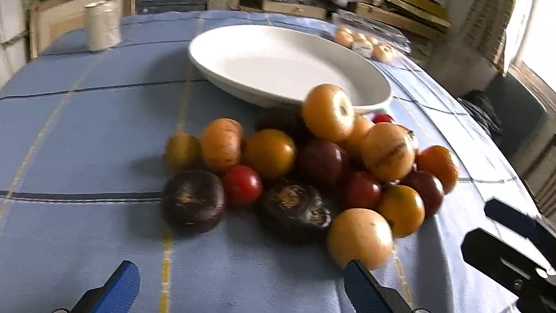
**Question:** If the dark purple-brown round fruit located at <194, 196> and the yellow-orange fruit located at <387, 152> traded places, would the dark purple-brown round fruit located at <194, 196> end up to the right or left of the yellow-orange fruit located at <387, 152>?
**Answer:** right

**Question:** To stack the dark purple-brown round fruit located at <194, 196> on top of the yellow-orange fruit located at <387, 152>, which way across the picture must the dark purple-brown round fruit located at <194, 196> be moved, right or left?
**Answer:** right

